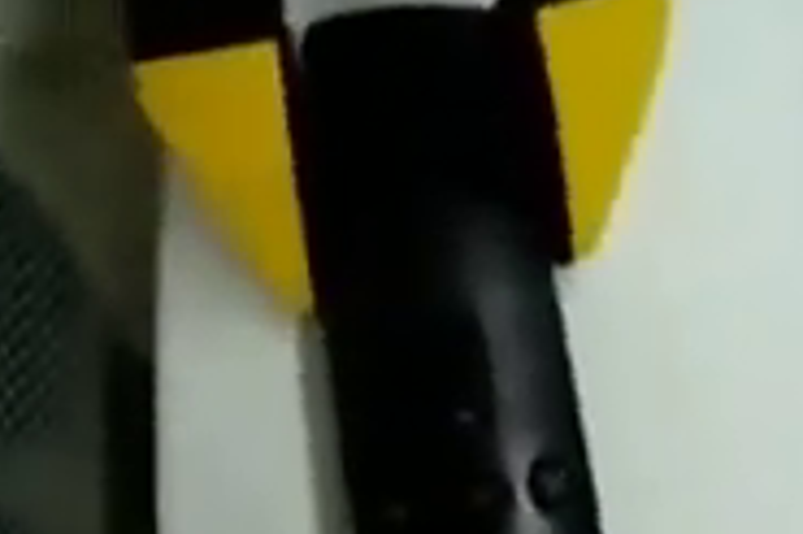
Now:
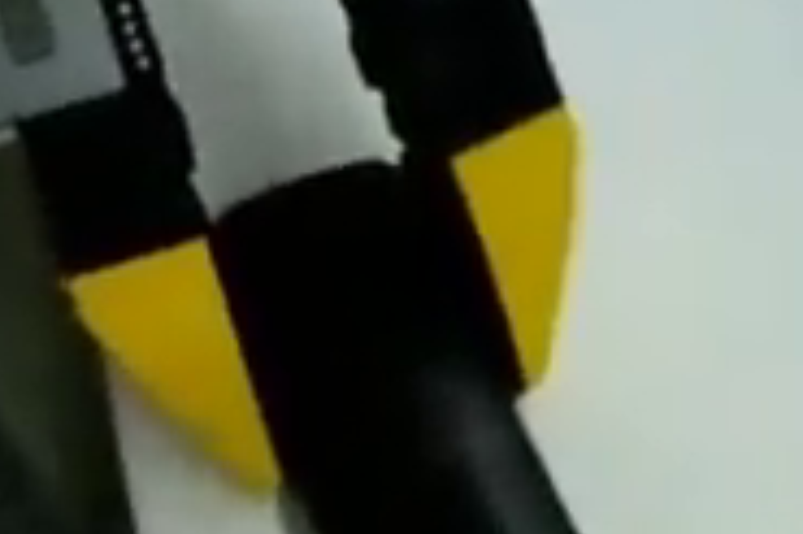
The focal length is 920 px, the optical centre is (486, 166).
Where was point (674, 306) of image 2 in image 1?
[735, 220]
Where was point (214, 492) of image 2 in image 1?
[243, 301]
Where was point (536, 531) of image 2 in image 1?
[544, 410]
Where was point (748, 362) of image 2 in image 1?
[795, 295]
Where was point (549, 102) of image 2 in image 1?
out of view
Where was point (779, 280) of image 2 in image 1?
out of view
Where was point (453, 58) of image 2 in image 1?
out of view
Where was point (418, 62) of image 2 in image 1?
out of view
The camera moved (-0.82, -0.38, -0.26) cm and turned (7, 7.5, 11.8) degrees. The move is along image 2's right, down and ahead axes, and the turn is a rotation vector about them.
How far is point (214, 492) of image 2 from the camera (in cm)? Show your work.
Match in image 1: (243, 301)
Lens distortion: too large to triangulate
Depth: about 13.9 cm
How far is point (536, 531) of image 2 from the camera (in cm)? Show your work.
Match in image 1: (544, 410)
Lens distortion: too large to triangulate
Depth: about 12.5 cm
